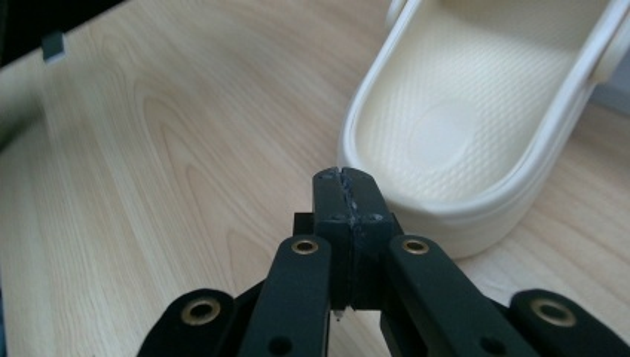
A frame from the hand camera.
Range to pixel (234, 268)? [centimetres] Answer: It's about 16.5 cm away.
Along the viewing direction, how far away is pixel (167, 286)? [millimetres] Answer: 167 mm from the camera.
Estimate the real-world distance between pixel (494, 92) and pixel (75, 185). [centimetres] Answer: Best guess: 25.8 cm.
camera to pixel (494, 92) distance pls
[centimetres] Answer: Approximately 14.3 cm.
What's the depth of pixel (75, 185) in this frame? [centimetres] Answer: Roughly 21.9 cm.
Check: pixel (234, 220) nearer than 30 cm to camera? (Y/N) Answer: Y
